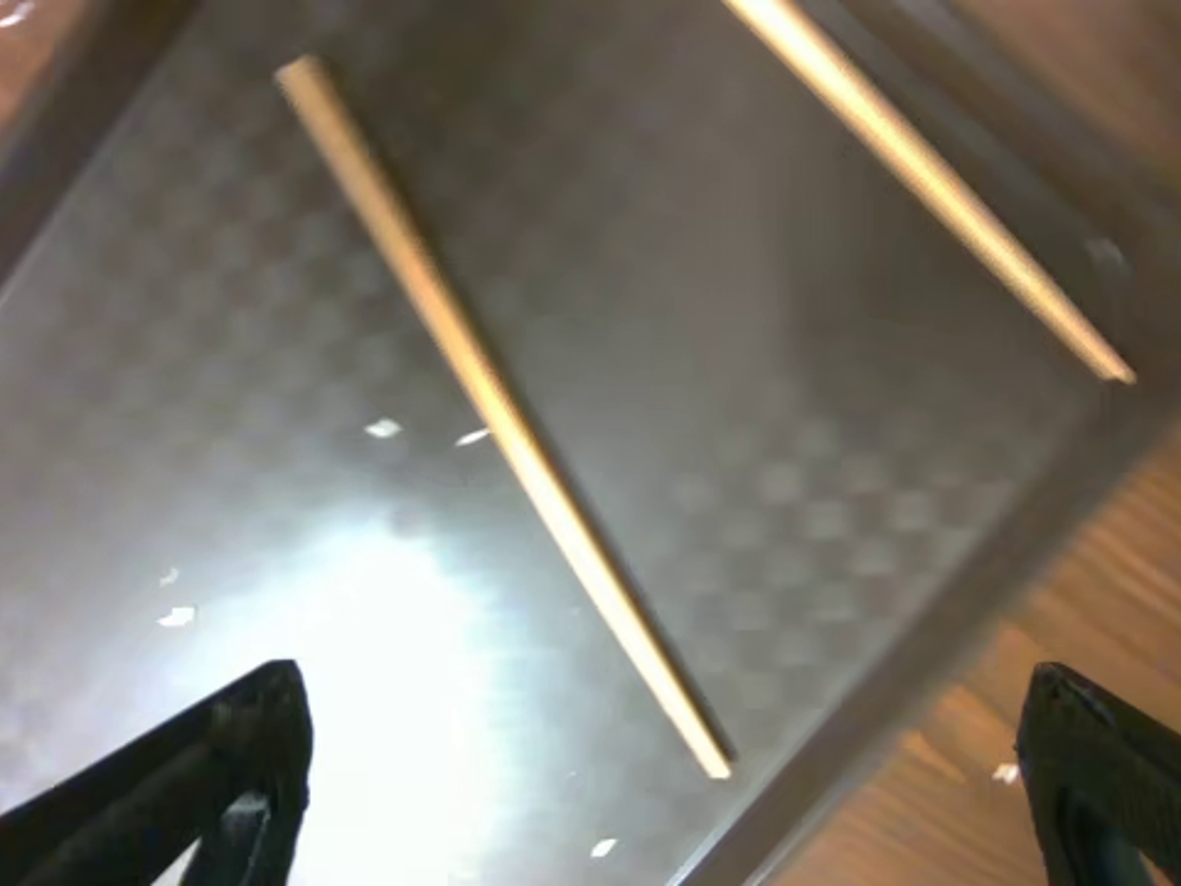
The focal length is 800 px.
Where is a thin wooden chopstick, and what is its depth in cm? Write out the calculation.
Position in the image: (303, 77)
Edges: (293, 62), (720, 775)
Span in pixels = √((720 − 293)² + (775 − 62)²) = 831 px
True span ≈ 24.6 cm
Distance = focal length × true span / span in pixels = 800 × 24.6 / 831 = 23.7 cm
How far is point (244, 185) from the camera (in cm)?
23.1
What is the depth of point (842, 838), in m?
0.25
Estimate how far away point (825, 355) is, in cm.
23.2
